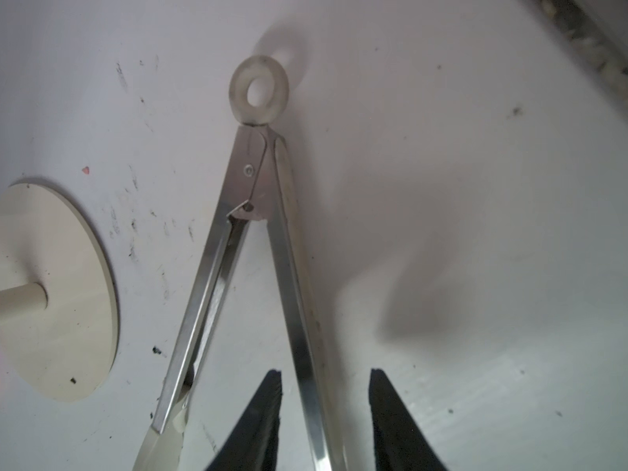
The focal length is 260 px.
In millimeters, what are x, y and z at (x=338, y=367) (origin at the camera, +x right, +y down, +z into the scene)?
(11, 54, 117)

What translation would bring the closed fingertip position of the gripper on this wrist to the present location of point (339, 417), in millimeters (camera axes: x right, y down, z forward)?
(8, 26, 23)

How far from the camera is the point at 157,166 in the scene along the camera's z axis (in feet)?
0.457

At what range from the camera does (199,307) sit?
0.402 ft

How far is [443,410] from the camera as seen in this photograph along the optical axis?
0.338 feet

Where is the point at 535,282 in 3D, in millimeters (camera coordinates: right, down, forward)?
(75, 15, 87)

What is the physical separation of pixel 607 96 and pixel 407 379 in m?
0.110

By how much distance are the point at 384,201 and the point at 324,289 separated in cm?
4.3

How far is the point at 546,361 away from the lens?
0.291 ft

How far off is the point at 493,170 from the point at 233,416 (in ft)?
0.526

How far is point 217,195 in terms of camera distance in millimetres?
128

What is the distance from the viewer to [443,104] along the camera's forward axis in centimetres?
9.0

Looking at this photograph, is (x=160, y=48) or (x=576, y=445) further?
(x=160, y=48)

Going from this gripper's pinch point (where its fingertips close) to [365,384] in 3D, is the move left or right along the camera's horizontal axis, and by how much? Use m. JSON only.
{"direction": "right", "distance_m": 0.018}

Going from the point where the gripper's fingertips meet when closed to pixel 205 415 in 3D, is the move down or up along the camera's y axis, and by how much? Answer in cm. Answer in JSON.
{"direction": "down", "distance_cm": 4.4}

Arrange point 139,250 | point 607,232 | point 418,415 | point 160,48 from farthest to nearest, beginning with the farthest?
1. point 139,250
2. point 160,48
3. point 418,415
4. point 607,232

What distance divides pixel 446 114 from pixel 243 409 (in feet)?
0.513

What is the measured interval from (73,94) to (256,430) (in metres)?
0.194

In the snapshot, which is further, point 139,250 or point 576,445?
point 139,250

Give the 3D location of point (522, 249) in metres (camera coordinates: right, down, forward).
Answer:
(0.071, 0.004, 0.087)

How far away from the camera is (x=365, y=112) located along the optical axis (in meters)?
0.099

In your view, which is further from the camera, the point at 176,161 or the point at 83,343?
the point at 83,343

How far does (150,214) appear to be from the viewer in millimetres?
146

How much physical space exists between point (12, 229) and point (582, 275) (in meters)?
0.308

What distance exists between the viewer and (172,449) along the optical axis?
0.147 m

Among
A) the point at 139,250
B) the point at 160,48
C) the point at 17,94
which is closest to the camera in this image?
the point at 160,48

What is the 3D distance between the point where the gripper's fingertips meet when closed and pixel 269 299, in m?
0.044
